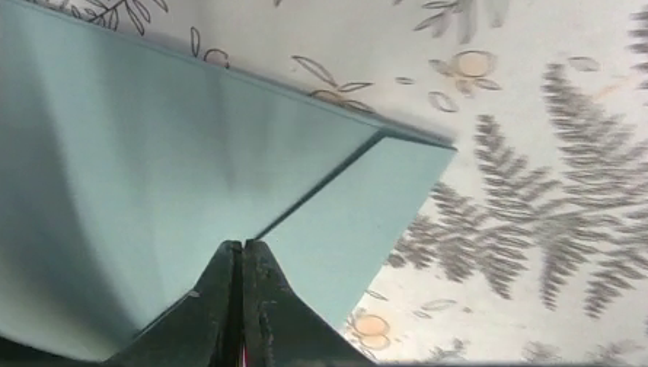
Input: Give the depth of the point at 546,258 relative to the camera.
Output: Estimated at 17.4 cm.
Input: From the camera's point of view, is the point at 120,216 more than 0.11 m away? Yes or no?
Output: yes
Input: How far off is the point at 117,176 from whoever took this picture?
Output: Approximately 16.3 cm.
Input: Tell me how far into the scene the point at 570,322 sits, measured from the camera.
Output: That's 18.9 cm.
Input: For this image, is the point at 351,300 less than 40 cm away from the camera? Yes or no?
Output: yes
